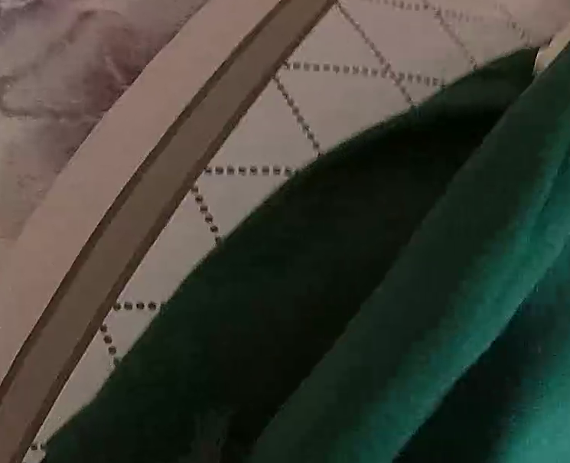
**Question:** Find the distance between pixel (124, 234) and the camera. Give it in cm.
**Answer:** 18.3

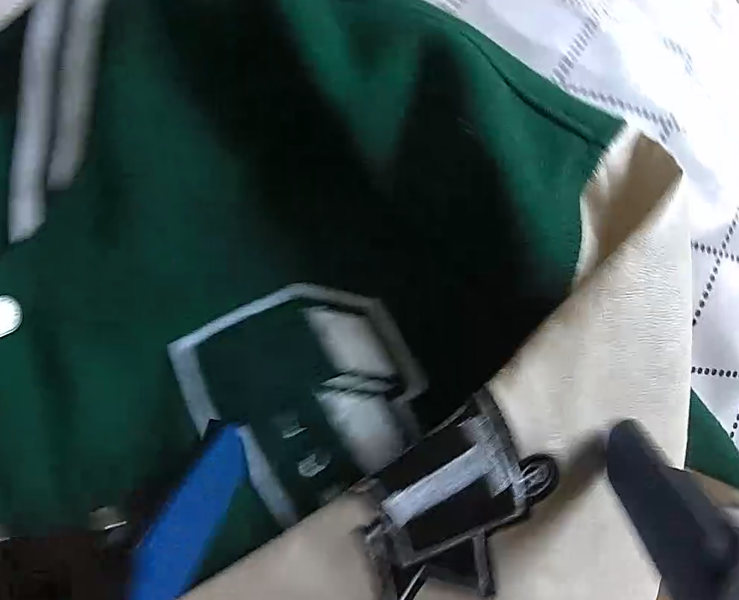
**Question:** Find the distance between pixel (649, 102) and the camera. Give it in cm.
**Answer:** 15.9

